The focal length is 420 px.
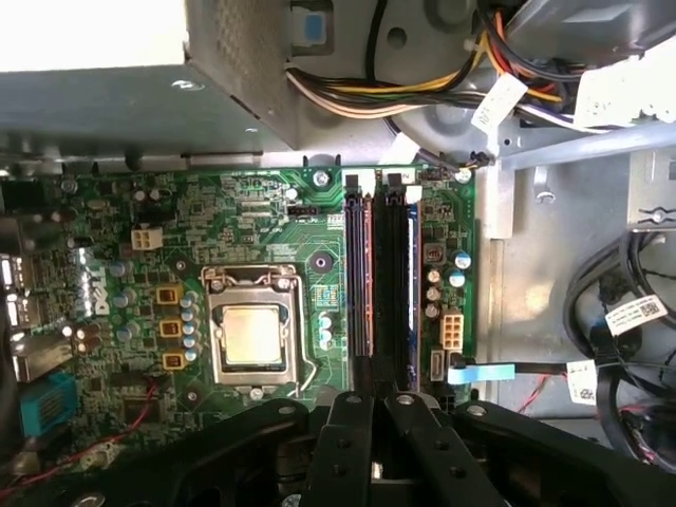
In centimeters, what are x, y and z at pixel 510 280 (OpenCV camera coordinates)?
(9.8, 1.3, 23.6)

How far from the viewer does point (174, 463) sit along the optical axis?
0.087 meters

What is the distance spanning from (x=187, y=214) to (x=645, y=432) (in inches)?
10.51

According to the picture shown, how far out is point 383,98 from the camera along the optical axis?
0.674ft

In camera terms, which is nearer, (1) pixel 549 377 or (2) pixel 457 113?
(2) pixel 457 113

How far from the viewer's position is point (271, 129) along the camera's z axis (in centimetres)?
15.1

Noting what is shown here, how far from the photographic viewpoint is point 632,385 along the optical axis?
226mm

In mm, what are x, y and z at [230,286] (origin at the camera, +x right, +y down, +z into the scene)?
(-57, 15, 219)

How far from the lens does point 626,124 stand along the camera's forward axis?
10.5 cm

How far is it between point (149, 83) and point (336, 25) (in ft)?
0.511

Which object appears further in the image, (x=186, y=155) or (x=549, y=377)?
(x=549, y=377)

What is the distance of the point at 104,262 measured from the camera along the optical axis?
223 millimetres

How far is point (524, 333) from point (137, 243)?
8.60 inches

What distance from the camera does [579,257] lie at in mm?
234

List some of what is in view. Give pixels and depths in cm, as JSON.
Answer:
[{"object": "processor", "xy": [255, 336], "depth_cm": 22.1}, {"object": "power supply", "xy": [128, 117], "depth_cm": 11.8}, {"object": "motherboard", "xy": [307, 226], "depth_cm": 21.7}, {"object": "ram", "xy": [396, 286], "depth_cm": 20.5}]

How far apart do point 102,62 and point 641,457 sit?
0.236m

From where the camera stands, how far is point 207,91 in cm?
9.0

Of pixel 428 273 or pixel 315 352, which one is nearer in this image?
pixel 428 273
